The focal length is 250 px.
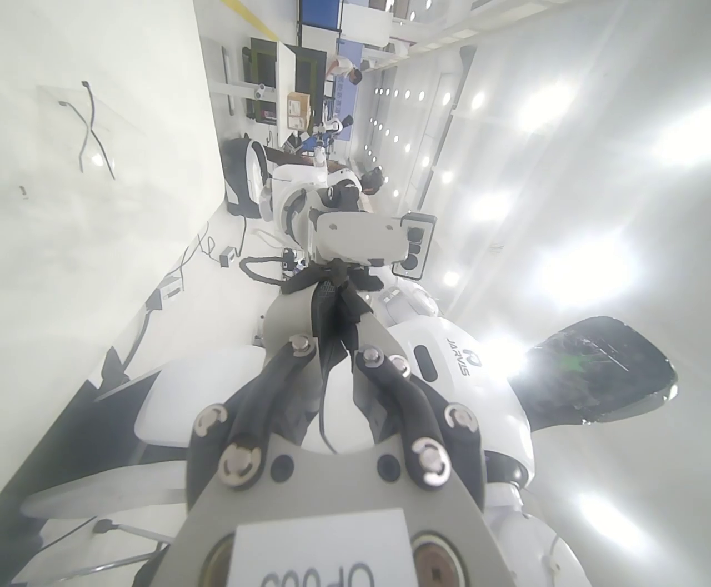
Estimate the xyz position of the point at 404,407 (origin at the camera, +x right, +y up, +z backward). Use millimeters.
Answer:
(18, -33, -71)

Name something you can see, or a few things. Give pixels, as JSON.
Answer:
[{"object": "zip tie", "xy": [324, 401]}]

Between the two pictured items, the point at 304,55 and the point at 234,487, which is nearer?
the point at 234,487

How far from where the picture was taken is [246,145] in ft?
6.713

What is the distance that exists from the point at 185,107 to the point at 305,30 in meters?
5.887

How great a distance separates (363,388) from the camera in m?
0.087

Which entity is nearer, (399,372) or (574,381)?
(399,372)

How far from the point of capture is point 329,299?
0.119 m

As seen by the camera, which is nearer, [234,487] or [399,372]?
[234,487]

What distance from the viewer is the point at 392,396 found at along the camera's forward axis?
3.00 inches

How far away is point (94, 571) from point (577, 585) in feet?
5.335

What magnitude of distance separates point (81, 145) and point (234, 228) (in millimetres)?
2320

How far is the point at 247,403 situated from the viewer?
0.072 meters

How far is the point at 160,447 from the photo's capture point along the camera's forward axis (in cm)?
39.5

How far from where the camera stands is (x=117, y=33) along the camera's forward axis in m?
0.331

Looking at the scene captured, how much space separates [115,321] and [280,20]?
5.133 metres

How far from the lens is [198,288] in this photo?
1.799 metres

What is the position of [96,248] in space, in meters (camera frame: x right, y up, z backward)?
(-0.317, 0.056, -0.321)
